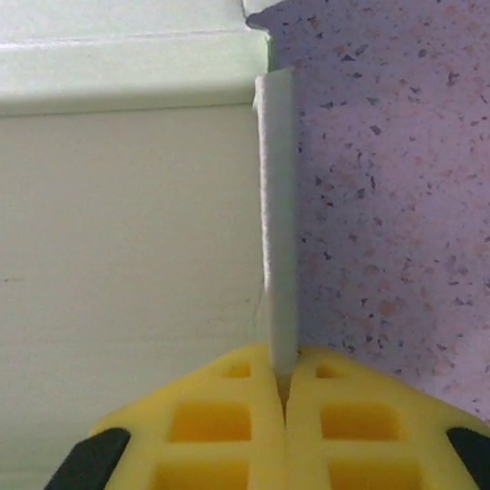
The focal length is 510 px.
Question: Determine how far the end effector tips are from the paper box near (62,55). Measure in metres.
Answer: About 0.088 metres

